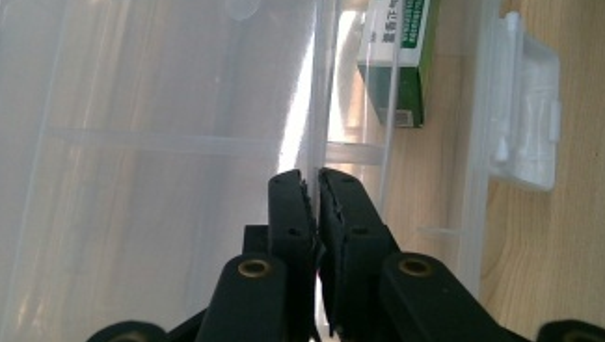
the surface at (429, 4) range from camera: 187 mm
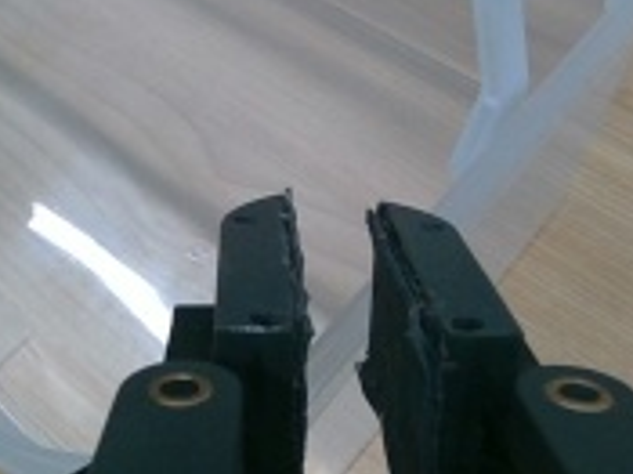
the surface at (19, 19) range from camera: 293 mm
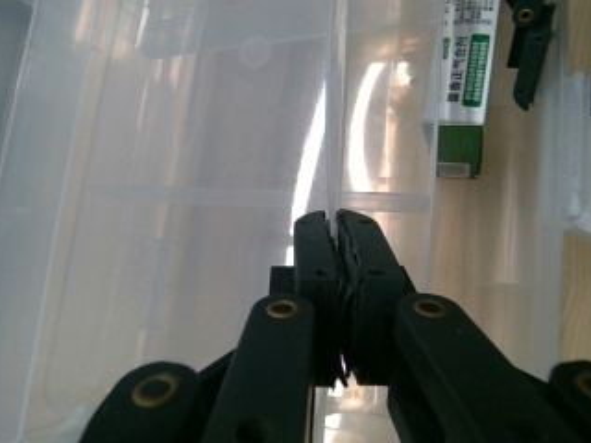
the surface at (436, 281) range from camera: 265 mm
